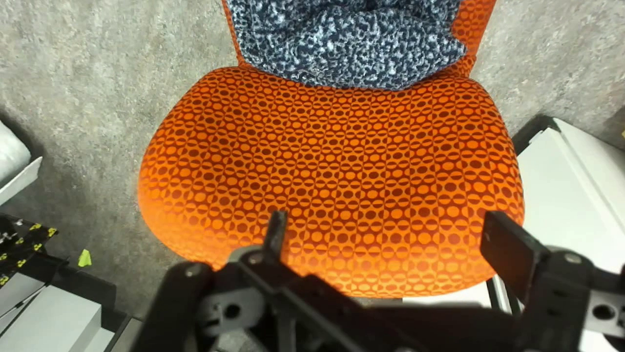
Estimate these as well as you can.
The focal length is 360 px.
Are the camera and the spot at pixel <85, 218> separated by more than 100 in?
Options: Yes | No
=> No
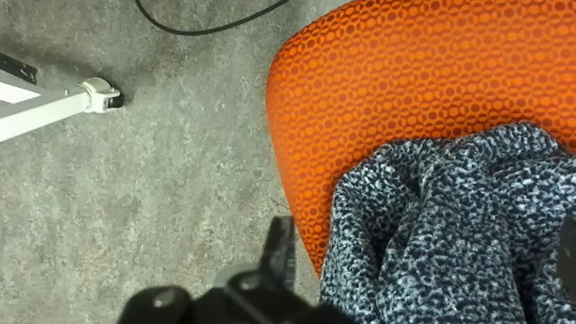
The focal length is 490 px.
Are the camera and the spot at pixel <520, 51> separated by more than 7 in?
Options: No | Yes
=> Yes
